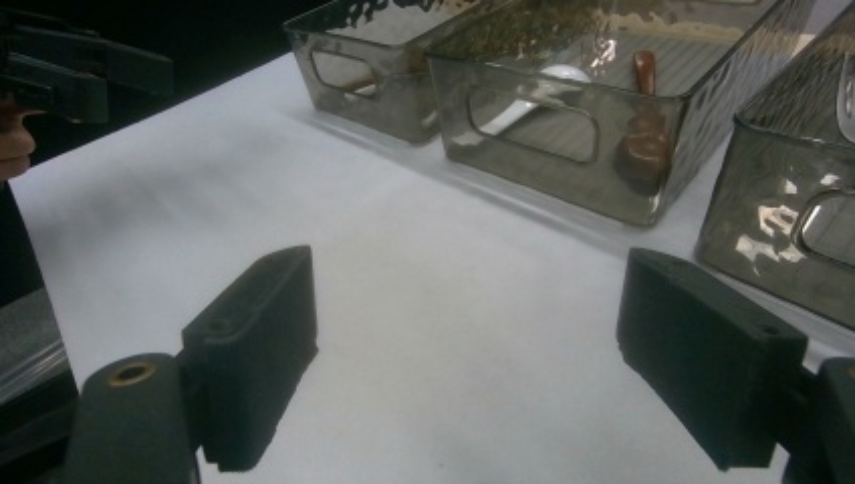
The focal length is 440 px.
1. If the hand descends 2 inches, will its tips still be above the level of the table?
yes
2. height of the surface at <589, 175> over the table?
1 inch
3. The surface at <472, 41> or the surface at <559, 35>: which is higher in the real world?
the surface at <472, 41>
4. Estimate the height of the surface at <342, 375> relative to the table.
0 inches
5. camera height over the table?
7 inches
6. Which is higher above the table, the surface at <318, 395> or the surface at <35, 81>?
the surface at <35, 81>
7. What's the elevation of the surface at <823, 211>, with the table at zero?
2 inches
